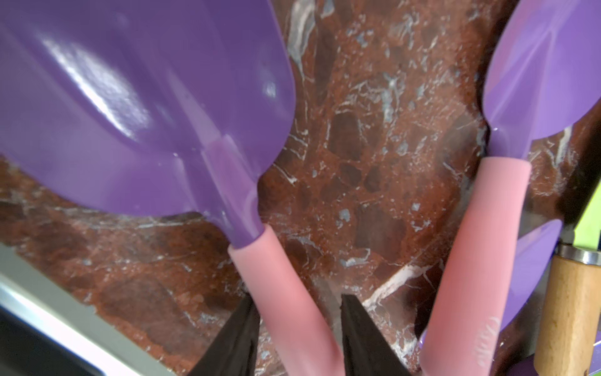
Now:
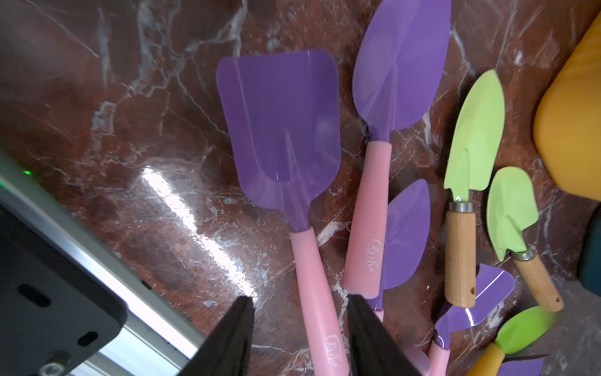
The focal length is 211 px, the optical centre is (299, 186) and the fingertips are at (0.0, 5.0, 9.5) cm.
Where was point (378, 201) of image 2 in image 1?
[502, 257]
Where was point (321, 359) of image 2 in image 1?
out of view
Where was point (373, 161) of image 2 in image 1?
[495, 190]
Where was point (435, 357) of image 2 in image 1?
out of view
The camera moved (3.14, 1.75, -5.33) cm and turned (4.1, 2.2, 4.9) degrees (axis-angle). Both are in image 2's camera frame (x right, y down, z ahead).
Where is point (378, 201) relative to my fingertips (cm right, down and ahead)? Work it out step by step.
In image 1: (502, 257)
Lens distortion: small
Corrected for the turn = (502, 257) rotated by (-4.1, -2.2, -4.9) degrees = (497, 254)
Disparity in x = 497 - 378 = 119 px
Pixels from centre = 497 - 299 = 198 px
Depth = (focal length · move right - pixels from centre · move ahead) / disparity = (211 · 3.14 - 198 · (-5.33)) / 119 = (662.54 - (-1055.34)) / 119 = 1717.88 / 119 = 14.4 cm
Right of the camera = (x - centre x) · depth / focal length = (378 - 299) · 14.4 / 211 = 5.4 cm
Down from the camera = (y - centre y) · depth / focal length = (201 - 186) · 14.4 / 211 = 1.0 cm
From the fingertips = (right, down, depth) - fingertips = (5.4, 1.0, 14.4) - (0.0, 5.0, 9.5) = (5.4, -4.0, 4.9) cm
Would the fingertips close on that exact spot? no
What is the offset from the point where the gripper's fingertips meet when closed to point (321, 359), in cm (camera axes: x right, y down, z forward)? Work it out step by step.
In image 1: out of view, so can't triangulate
Depth by eye ≈ 13.9 cm
Right of the camera ≈ 1.5 cm
Down from the camera ≈ 10.7 cm
From the fingertips = (right, down, depth) - fingertips = (1.5, 10.7, 13.9) - (0.0, 5.0, 9.5) = (1.5, 5.7, 4.4) cm
Would the fingertips close on that exact spot? no
